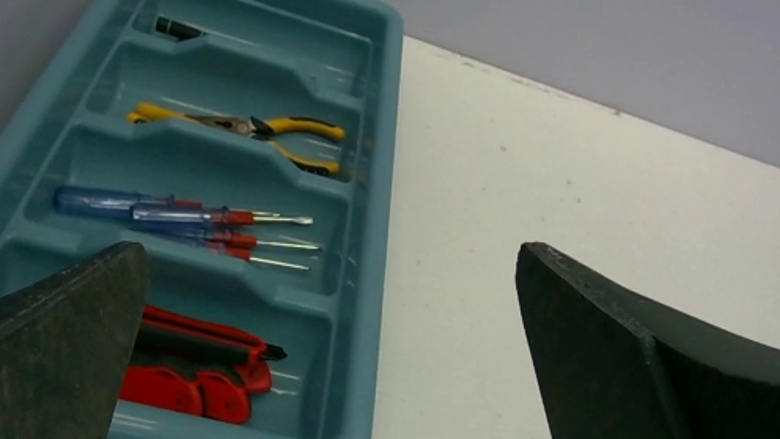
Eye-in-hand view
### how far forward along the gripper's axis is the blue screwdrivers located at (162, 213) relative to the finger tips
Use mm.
Approx. 223mm.

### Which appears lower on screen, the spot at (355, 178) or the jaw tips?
In the 2D image, the jaw tips appear lower than the spot at (355, 178).

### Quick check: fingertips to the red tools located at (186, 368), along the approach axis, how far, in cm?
Something like 8.4cm.

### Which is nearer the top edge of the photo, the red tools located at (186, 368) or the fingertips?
The fingertips are nearer the top of the photo than the red tools located at (186, 368).

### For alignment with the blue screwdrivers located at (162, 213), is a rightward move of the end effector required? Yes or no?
no

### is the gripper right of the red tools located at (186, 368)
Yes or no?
yes

